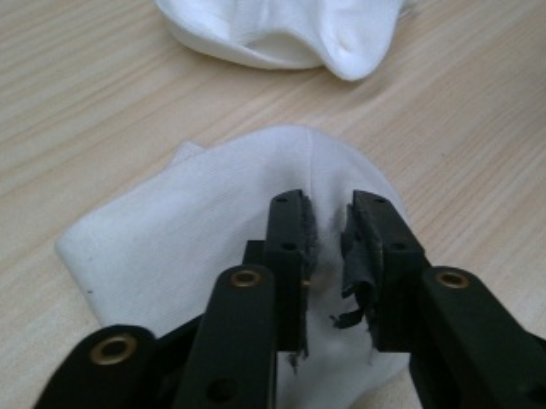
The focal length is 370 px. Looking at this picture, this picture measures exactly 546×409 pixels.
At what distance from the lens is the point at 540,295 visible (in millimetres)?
112

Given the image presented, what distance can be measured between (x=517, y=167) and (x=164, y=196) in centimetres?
12.6

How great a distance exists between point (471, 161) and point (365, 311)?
0.089m

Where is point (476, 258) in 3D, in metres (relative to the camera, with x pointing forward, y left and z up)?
(0.118, -0.067, -0.018)

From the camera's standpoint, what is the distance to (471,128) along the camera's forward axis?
0.464ft

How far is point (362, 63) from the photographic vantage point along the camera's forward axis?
0.469ft

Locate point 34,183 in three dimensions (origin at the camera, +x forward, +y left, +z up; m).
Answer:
(0.134, 0.082, 0.007)

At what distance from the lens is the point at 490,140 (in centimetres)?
13.9

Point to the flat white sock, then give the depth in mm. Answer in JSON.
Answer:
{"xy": [191, 230], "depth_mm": 95}

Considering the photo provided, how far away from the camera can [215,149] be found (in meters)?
0.102

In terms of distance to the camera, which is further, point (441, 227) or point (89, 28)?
point (89, 28)

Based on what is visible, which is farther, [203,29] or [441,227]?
[203,29]

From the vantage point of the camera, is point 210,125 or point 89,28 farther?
point 89,28

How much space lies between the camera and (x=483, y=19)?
0.170 m

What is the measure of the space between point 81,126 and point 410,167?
124mm

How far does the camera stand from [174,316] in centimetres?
9.0

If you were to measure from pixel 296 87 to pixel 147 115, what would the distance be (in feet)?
0.196

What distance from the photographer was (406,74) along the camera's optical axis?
0.155m
